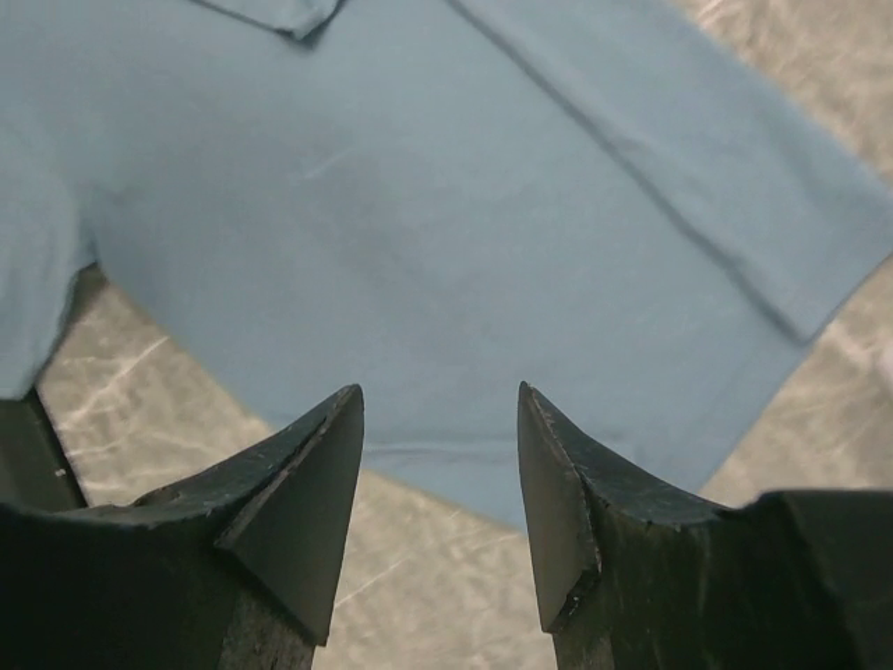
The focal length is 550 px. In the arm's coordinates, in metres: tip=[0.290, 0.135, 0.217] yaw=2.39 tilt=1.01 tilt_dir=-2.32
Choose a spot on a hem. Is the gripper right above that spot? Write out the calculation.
Hem: pixel (449, 466)
Spot straight below the gripper: (456, 405)
Offset right in the image ≈ -0.004 m
Offset up in the image ≈ -0.038 m
Image right, in the arm's axes = (cos(yaw), sin(yaw)) = (cos(2.39), sin(2.39)) = (-0.731, 0.683)
Image up, in the arm's axes = (-sin(yaw), cos(yaw)) = (-0.683, -0.731)
Move = offset right × image right + offset up × image up = -0.004 × (-0.731, 0.683) + (-0.038) × (-0.683, -0.731) = (0.029, 0.025) m
Target = tip + move = (0.290, 0.135) + (0.029, 0.025) = (0.319, 0.160) m
Distance to move = √(0.029² + 0.025²) = 0.038 m
Lined up (within 0.02 m)? 0.038 ≥ 0.02, so no
